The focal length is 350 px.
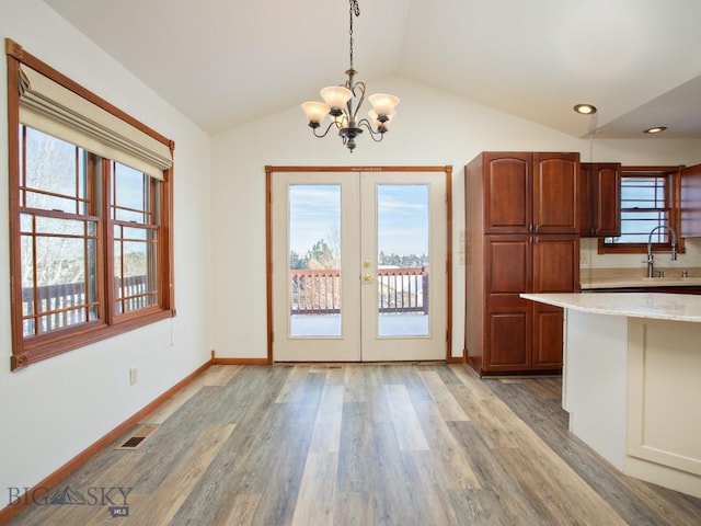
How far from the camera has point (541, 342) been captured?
3449 millimetres

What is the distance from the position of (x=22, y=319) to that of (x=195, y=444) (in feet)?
4.02

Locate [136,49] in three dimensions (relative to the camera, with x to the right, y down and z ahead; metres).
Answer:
(-1.44, -1.43, 2.38)

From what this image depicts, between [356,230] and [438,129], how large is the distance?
1.44 meters

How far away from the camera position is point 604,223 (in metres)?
3.73

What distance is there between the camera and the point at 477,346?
3602 mm

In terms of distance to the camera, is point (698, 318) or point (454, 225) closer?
point (698, 318)

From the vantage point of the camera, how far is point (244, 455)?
218 centimetres

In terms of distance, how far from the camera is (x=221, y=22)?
2.40m

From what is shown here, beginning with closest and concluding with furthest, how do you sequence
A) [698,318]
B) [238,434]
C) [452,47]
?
1. [698,318]
2. [238,434]
3. [452,47]

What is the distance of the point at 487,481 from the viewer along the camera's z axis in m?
1.91

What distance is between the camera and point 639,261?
3994 mm

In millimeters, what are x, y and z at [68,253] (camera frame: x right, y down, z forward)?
(-1684, -56, 2117)

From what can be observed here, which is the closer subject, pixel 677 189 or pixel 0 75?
pixel 0 75

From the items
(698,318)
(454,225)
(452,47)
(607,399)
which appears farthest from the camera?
(454,225)

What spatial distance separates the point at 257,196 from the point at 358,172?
3.76 ft

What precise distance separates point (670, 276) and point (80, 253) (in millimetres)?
5575

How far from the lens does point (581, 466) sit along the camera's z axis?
2037mm

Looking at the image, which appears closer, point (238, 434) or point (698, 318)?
point (698, 318)

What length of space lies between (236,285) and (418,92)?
2953 millimetres

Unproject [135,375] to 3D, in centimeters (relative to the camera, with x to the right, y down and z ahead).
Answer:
(-158, 82, 261)

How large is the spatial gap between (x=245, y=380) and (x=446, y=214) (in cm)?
271

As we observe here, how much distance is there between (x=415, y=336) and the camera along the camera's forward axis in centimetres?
396
